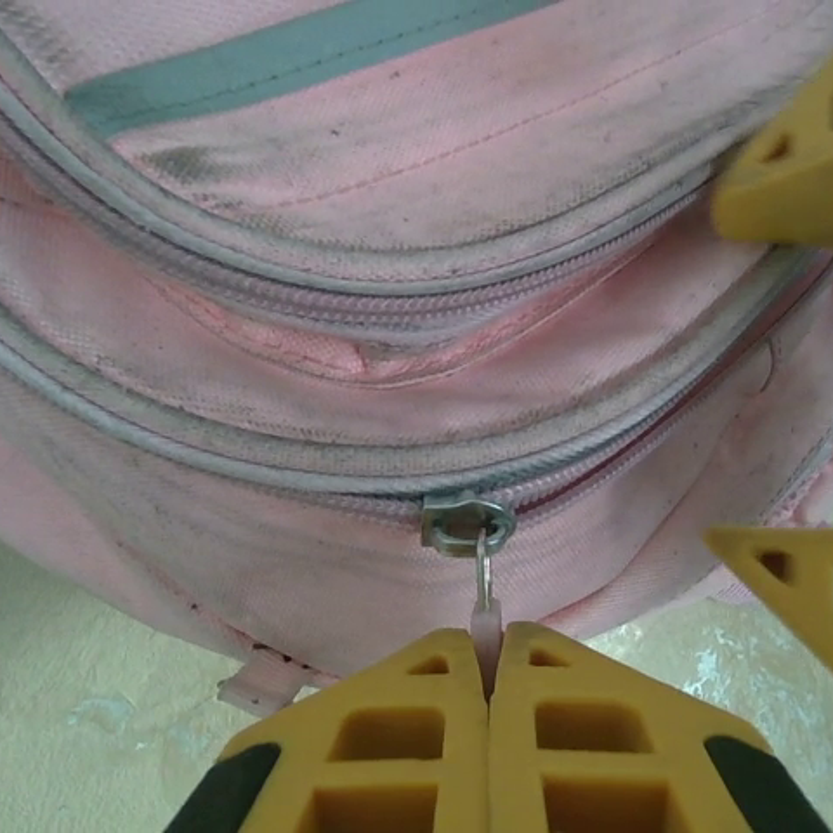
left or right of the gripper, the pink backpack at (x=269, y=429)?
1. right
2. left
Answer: 2
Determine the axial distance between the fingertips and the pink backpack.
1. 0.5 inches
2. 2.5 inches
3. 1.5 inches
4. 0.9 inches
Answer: 4
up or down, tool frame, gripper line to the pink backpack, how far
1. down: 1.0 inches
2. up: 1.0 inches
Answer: 2
